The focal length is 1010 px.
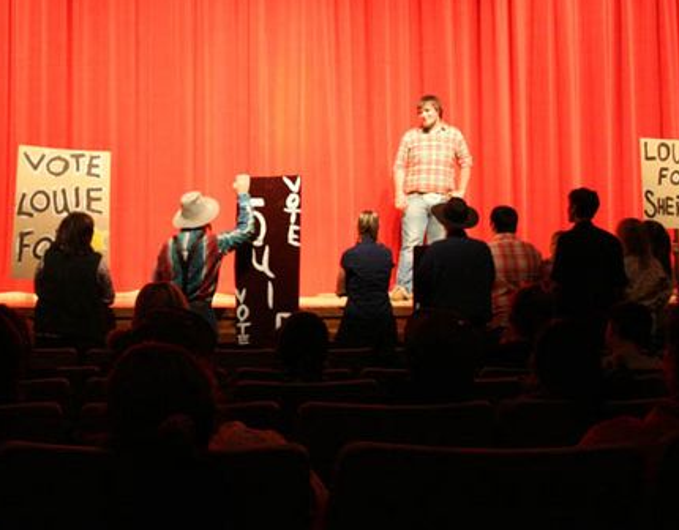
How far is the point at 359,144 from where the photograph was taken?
377 inches

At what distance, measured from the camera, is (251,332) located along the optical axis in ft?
21.4

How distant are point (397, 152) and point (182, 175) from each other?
2.01 metres

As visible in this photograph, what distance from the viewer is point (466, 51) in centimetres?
980

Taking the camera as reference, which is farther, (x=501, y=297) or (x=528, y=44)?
(x=528, y=44)

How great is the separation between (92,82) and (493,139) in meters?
3.84

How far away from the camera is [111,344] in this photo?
12.2 feet

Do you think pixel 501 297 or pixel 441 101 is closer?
pixel 501 297

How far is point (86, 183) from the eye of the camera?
6.85 m

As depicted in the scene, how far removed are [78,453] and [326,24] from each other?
8185 mm

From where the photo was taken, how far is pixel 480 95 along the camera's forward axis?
9937 mm

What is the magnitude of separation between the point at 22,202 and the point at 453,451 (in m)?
5.52

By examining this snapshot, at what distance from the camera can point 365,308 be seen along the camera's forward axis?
6.16 metres

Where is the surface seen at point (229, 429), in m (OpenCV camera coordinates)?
(-0.23, 0.35, 2.13)

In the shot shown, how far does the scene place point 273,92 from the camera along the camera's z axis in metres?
9.43

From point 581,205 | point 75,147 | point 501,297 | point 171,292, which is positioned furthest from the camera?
point 75,147

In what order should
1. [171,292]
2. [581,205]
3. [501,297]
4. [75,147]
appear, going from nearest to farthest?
[171,292]
[581,205]
[501,297]
[75,147]

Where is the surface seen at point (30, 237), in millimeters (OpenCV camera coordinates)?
(-2025, -181, 6614)

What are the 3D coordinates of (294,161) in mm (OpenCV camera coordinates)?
(-420, -966, 9441)

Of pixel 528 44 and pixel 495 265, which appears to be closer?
pixel 495 265

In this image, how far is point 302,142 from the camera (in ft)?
30.9

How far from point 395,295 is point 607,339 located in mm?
5066

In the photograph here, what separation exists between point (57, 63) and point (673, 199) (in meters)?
5.39
